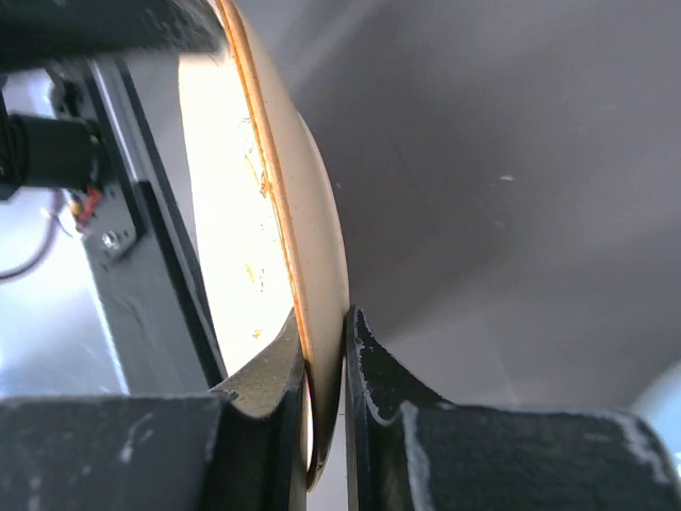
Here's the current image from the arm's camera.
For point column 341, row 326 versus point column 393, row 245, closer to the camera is point column 341, row 326.
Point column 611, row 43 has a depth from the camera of 6 inches.
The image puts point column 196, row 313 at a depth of 13 inches.
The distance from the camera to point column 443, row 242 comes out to 8 inches.
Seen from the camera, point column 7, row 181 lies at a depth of 13 inches.
